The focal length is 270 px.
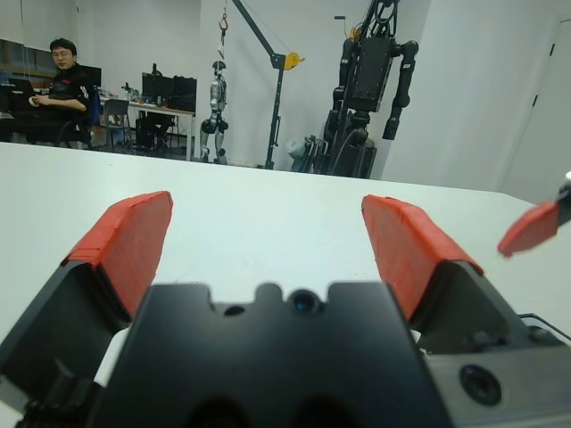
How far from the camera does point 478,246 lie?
408mm

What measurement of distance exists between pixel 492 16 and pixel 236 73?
1.991 metres

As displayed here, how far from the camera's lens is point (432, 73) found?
2063mm

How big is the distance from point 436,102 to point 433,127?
184mm

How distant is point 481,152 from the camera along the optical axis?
2.303 meters

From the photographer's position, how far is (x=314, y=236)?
1.180ft

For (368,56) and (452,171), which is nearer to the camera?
(368,56)

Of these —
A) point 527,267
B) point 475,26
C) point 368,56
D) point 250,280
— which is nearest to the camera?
point 250,280

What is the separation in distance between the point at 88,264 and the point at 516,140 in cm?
318.0

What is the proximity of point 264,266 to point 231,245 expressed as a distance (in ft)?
0.174

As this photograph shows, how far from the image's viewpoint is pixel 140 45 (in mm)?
3020

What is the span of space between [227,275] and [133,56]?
147.91 inches

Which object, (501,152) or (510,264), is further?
(501,152)

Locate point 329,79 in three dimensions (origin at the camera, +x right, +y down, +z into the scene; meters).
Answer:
(0.521, -1.262, 2.328)

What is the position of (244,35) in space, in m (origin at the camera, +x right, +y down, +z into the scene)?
(-0.197, -1.512, 2.129)

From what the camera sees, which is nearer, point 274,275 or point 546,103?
point 274,275

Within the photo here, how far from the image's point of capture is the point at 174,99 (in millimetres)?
2689

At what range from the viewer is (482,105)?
216.0 cm

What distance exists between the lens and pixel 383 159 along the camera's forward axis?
2.301m

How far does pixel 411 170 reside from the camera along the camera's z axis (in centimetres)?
234.5

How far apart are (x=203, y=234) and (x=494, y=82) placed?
2.829 meters

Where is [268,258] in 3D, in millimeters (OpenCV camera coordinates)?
(-1, 35, 287)

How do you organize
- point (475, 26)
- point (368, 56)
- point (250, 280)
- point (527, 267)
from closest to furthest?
point (250, 280) < point (527, 267) < point (368, 56) < point (475, 26)
